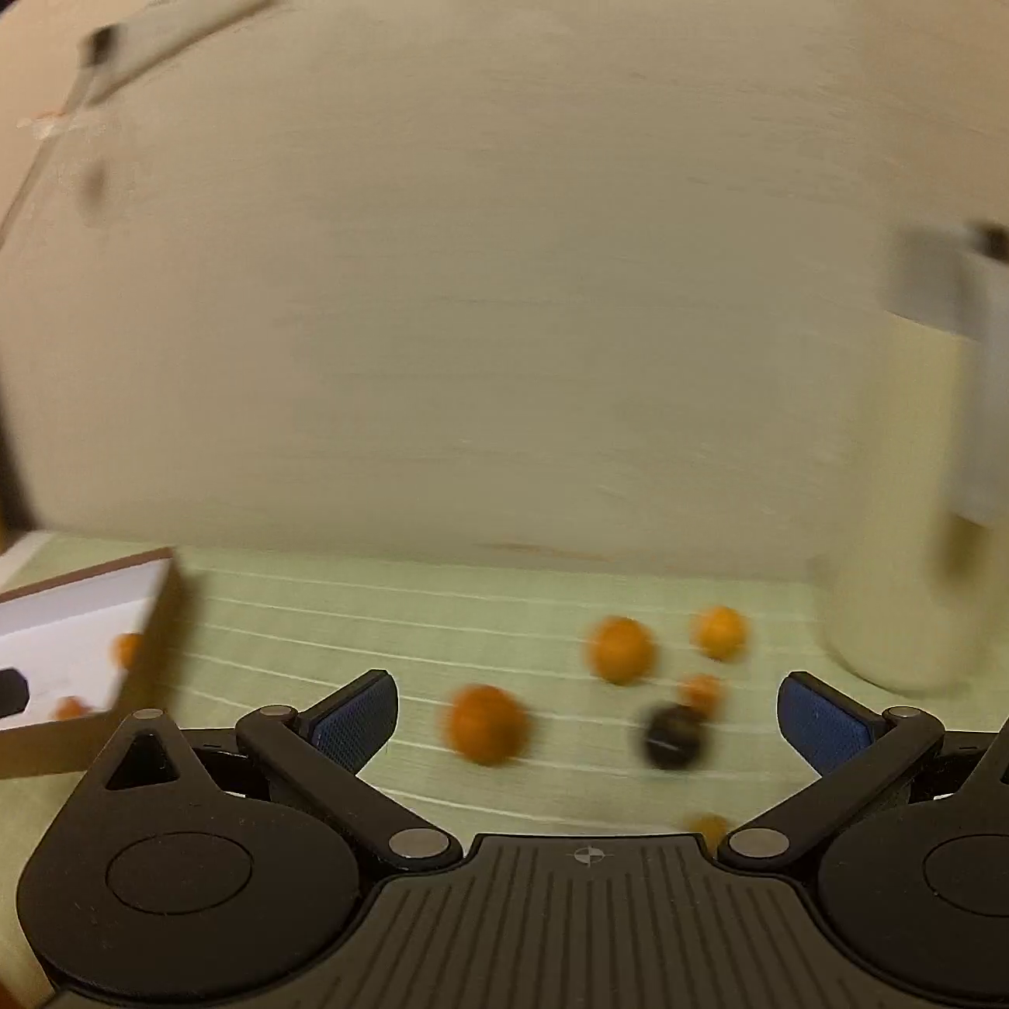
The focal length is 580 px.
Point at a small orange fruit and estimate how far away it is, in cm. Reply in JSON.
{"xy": [622, 646], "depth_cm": 31.8}
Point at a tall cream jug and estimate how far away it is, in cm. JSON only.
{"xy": [945, 376], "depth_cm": 22.3}
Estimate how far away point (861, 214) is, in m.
0.30
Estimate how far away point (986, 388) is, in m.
0.18
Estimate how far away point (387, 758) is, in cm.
28.1
